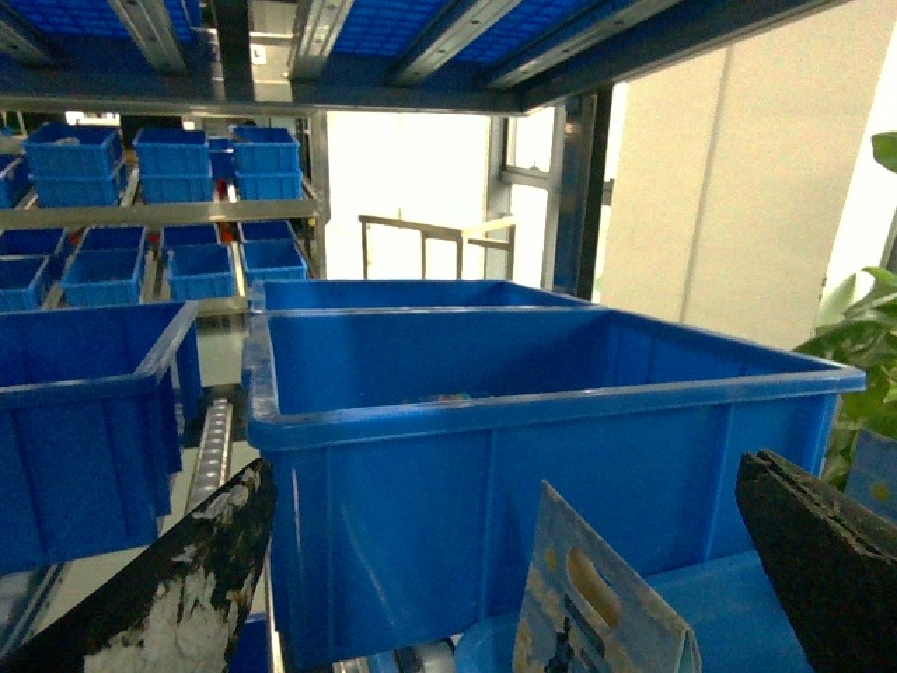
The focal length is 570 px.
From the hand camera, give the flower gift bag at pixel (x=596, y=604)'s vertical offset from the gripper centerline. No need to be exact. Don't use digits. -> One hundred sixty millimetres down.
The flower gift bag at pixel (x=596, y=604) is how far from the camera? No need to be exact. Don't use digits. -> Two hundred fifty-five millimetres.
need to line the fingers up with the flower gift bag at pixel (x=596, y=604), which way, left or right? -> Right.
